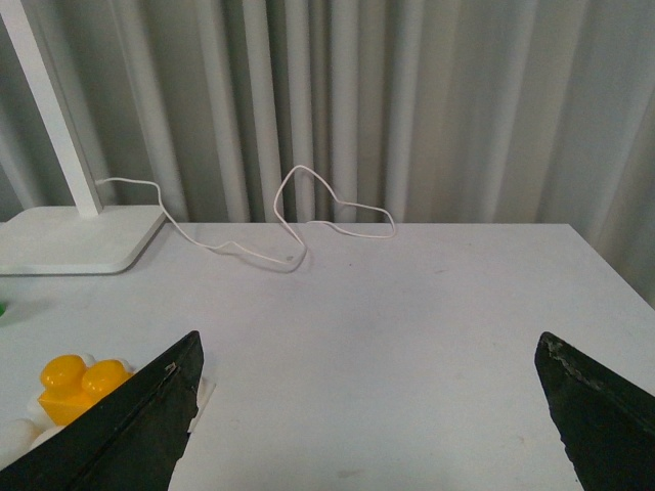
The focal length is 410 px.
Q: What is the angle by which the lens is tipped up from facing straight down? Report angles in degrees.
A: 59°
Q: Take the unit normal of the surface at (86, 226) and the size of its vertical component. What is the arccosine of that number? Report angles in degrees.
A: 1°
